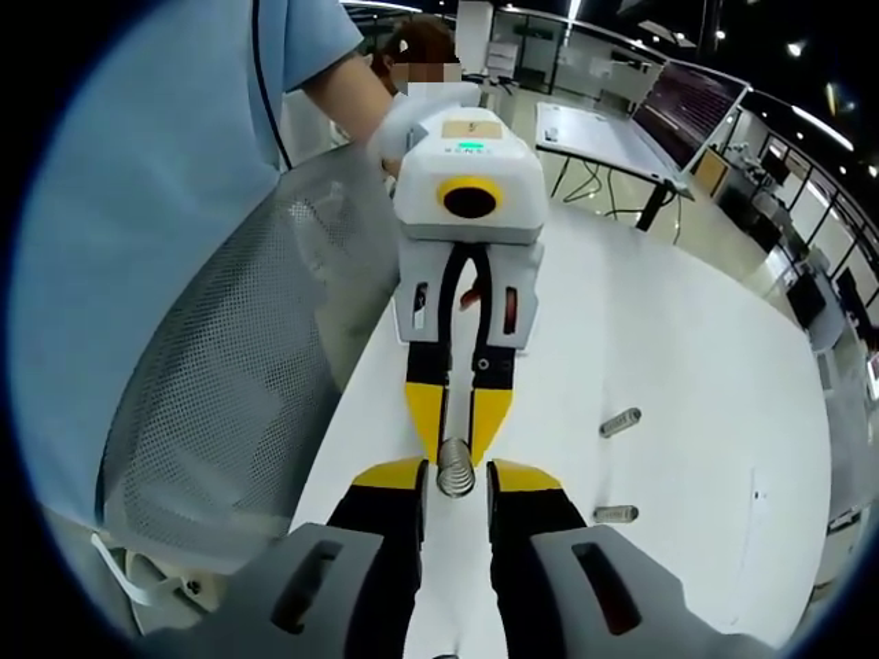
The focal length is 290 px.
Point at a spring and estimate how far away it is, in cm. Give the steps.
Location: (456, 477)
Edges: (438, 468), (473, 468)
Size in pixels = 473 − 438 = 35 px
Real size ≈ 1.9 cm
Depth = focal length × real size / size in pixels = 290 × 1.9 / 35 = 15.7 cm
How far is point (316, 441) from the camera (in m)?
0.278
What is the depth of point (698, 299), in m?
0.378
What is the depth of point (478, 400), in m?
0.148
